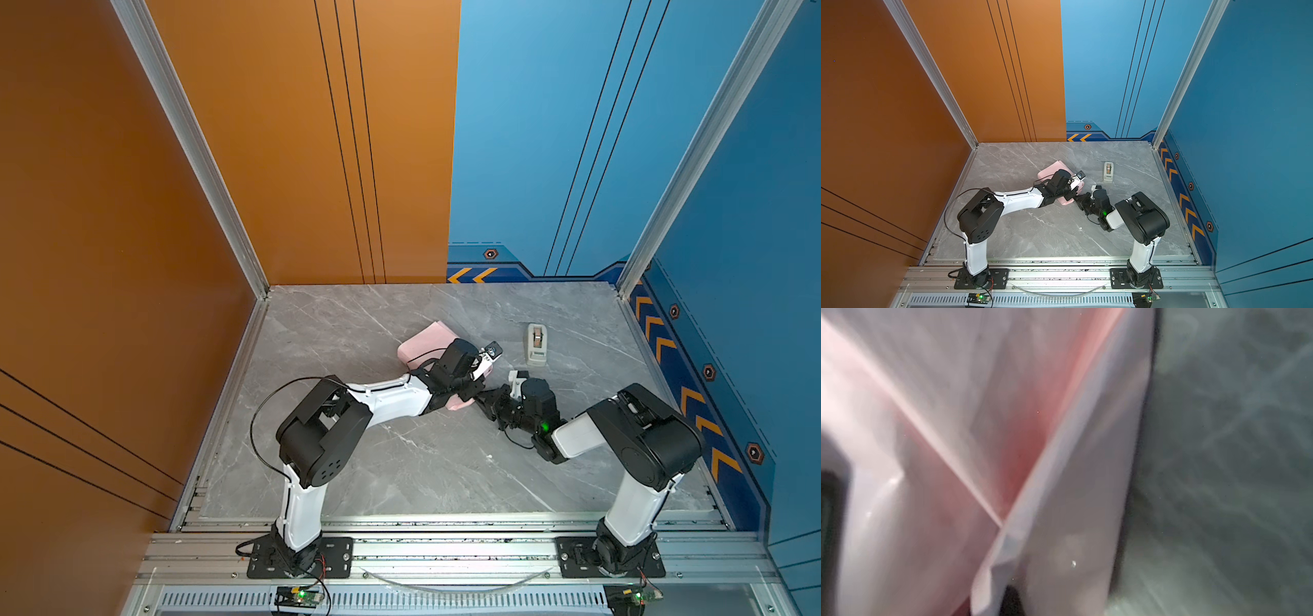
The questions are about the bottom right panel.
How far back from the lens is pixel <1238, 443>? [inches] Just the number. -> 3.2
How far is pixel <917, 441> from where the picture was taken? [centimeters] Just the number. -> 7.2
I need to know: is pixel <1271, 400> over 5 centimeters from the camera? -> yes
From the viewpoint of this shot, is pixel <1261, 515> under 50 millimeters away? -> no
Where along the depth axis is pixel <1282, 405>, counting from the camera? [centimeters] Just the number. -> 7.2
